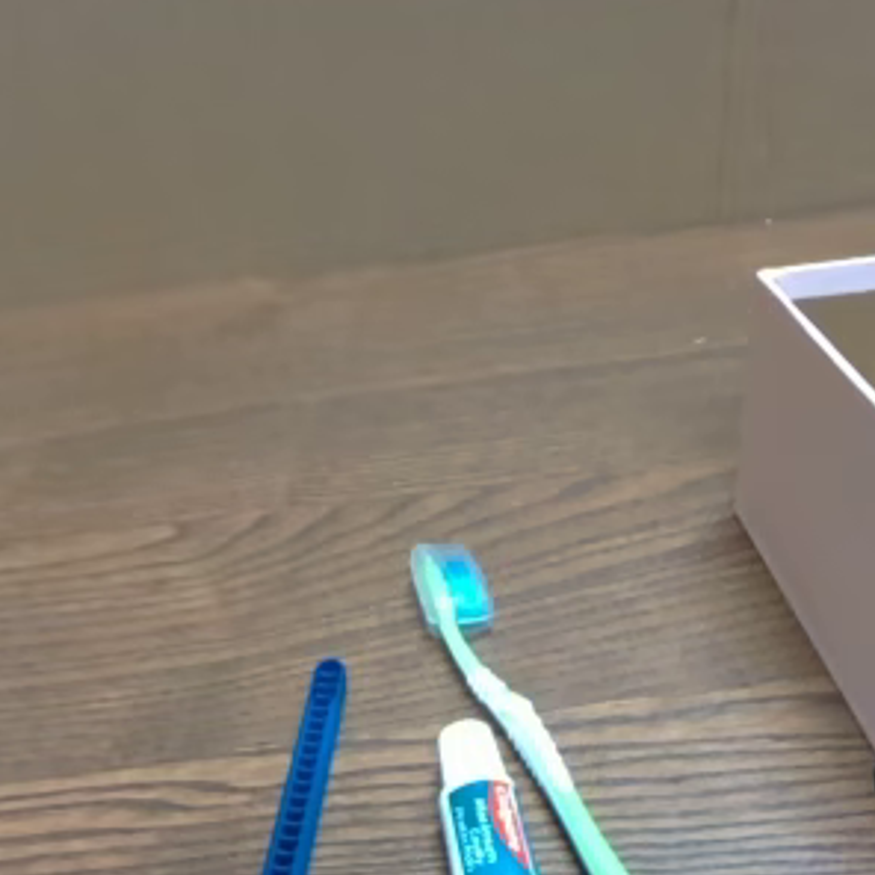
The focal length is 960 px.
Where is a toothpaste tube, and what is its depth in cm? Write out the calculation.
Location: (492, 861)
Endpoints: (445, 828), (519, 807)
Apparent size = sqrt((519 - 445)^2 + (828 - 807)^2) = 77 px
Real size ≈ 2.0 cm
Depth = focal length * real size / apparent size = 960 * 2.0 / 77 = 24.9 cm
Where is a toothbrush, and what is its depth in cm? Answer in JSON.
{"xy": [453, 592], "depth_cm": 33.0}
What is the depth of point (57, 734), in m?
0.309
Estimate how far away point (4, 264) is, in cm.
59.1
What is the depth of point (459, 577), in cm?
33.7
